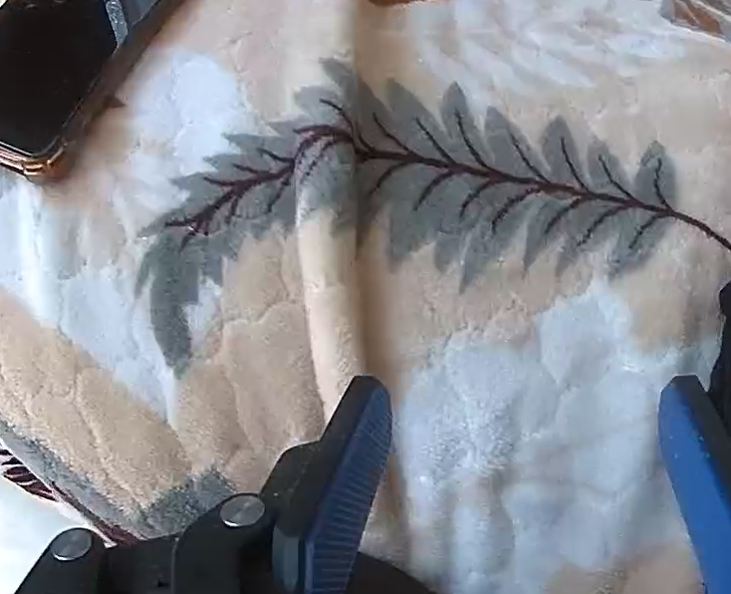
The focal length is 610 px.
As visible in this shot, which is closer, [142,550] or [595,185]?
[142,550]

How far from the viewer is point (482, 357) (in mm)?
174

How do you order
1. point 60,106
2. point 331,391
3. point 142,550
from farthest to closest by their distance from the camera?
1. point 60,106
2. point 331,391
3. point 142,550

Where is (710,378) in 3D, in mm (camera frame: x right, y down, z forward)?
(108, 29, 173)

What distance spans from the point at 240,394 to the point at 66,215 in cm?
8.2

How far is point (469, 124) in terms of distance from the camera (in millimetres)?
203

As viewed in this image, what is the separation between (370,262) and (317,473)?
0.315 ft

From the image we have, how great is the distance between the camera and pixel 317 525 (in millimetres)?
81

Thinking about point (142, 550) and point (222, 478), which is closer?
point (142, 550)

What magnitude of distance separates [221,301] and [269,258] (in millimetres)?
19

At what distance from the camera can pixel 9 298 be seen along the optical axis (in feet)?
0.583

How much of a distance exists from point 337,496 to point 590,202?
0.146 meters

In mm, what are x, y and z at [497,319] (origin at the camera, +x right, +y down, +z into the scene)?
(39, 7, 178)

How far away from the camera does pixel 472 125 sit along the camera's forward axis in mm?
203

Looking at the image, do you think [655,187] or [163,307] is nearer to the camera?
[163,307]

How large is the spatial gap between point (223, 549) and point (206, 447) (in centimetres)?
10.0

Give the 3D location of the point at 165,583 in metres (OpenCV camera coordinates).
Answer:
(-0.030, 0.040, 0.078)

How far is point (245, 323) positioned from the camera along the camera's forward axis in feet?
0.574

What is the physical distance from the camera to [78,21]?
199 millimetres

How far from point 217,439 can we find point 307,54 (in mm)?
123

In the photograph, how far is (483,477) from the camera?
165mm

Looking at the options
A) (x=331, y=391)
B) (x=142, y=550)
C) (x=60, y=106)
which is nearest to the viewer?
(x=142, y=550)

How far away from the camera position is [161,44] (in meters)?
0.206
